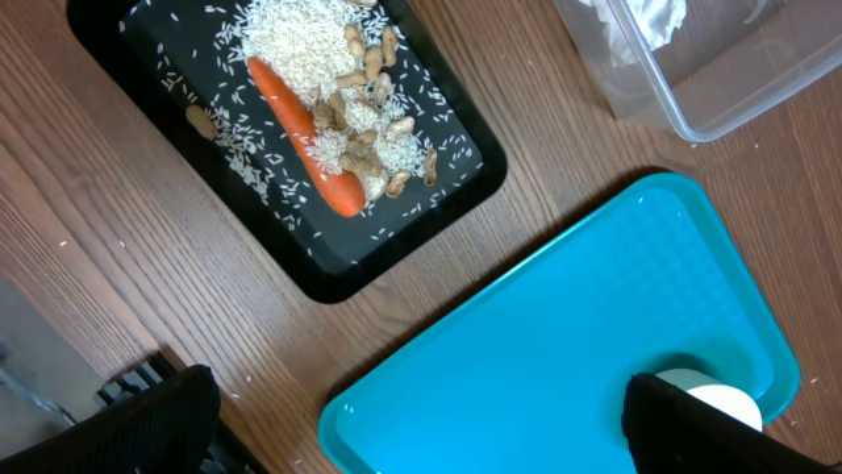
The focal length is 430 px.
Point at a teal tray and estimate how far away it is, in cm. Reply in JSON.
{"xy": [633, 300], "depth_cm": 39.9}
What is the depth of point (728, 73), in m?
0.32
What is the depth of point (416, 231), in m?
0.36
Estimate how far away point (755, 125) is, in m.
0.37
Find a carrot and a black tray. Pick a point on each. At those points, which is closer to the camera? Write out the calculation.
Carrot: pixel (340, 188), depth ≈ 32.3 cm
Black tray: pixel (332, 262), depth ≈ 36.6 cm
Comparison: 32.3 < 36.6
Closer: carrot
